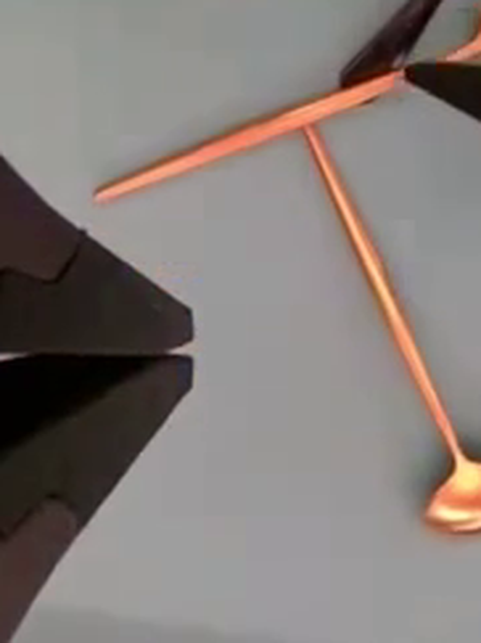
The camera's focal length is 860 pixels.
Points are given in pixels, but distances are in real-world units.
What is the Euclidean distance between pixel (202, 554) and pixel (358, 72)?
About 22.0 cm
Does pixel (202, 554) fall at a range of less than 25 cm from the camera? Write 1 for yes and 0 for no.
0
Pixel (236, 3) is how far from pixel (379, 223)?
About 10.1 cm
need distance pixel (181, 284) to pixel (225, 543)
About 12.4 cm
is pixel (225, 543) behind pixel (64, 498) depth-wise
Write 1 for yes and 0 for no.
1
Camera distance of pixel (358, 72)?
About 31.2 cm
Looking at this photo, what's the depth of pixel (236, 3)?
About 30.5 cm
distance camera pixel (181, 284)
About 34.5 cm
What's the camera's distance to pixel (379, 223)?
About 33.8 cm
